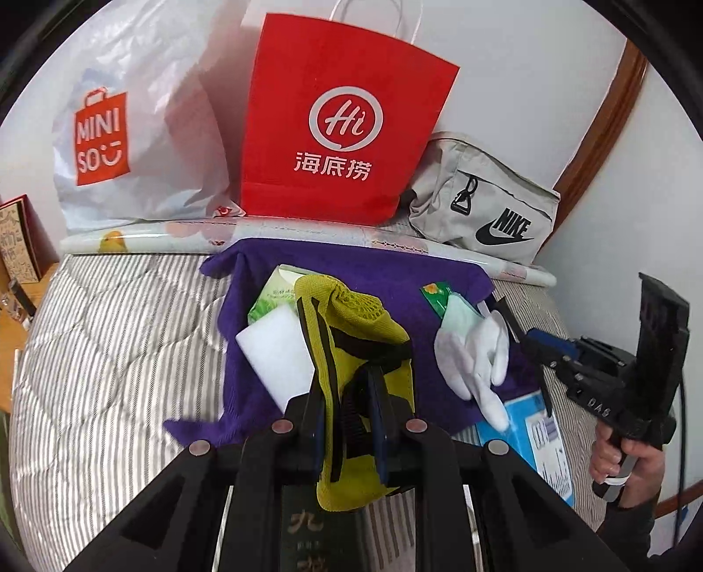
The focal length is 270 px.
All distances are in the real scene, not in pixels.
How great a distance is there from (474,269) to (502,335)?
155 mm

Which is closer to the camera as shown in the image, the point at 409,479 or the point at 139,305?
the point at 409,479

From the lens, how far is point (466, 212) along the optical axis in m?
0.363

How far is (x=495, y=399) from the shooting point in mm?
215

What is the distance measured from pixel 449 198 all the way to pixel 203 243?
0.343m

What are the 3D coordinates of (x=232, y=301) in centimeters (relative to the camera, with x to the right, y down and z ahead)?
(-10.2, -0.4, 22.4)

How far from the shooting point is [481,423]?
0.241 metres

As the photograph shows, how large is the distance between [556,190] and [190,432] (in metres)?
0.851

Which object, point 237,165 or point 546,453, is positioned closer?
point 546,453

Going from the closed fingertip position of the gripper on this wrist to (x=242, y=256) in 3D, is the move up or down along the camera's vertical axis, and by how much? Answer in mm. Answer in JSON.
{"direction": "up", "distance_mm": 84}

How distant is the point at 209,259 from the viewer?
256 mm

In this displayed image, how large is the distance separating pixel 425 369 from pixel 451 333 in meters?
0.049

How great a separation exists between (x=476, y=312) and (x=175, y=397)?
349mm

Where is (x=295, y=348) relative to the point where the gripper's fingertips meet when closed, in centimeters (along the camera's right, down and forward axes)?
(-3.8, -0.3, 6.3)

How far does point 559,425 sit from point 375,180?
0.454 m

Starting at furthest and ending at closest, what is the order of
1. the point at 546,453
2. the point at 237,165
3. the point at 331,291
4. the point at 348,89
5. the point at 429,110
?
the point at 237,165
the point at 429,110
the point at 348,89
the point at 546,453
the point at 331,291

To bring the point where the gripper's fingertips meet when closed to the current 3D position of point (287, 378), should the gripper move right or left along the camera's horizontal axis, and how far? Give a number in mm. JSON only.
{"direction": "left", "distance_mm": 43}

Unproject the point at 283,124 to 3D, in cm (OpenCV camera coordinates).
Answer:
(-7.1, -20.4, 24.9)

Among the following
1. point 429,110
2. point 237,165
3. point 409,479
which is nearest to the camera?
point 409,479

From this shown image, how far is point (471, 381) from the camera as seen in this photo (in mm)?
240

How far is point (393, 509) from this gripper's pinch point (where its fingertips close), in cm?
15.9

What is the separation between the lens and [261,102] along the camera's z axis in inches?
8.67

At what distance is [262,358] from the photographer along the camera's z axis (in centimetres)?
19.1

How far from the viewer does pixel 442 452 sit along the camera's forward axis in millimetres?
65

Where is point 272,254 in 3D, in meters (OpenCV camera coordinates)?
(-0.079, -0.054, 0.276)

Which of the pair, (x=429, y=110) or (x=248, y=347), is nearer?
(x=248, y=347)

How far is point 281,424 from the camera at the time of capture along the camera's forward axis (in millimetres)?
79
